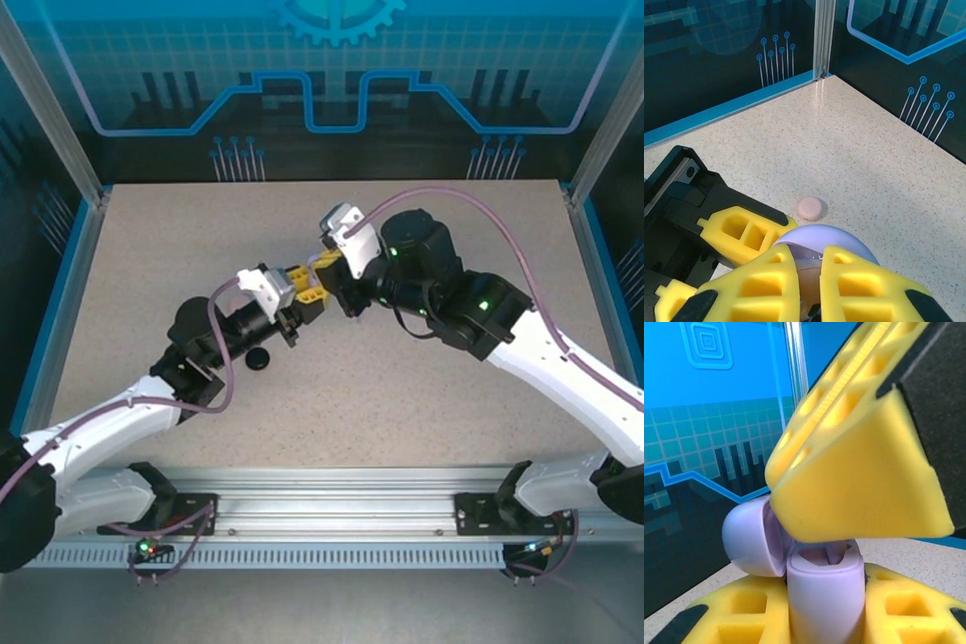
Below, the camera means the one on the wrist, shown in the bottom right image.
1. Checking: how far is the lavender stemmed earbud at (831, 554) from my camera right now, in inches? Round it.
3 in
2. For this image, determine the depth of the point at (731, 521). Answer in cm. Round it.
7 cm
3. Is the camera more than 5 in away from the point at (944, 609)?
no
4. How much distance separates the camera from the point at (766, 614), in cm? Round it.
6 cm
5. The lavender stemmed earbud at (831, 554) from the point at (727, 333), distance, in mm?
711 mm
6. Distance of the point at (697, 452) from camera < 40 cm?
no
